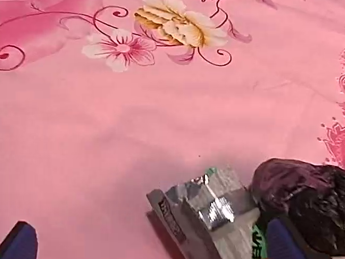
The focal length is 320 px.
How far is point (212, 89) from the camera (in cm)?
26.1
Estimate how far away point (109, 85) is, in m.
0.243
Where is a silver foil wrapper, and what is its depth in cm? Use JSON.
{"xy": [205, 225], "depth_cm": 13.8}
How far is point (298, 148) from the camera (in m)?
0.236
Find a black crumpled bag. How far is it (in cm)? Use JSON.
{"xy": [322, 204], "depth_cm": 14.4}
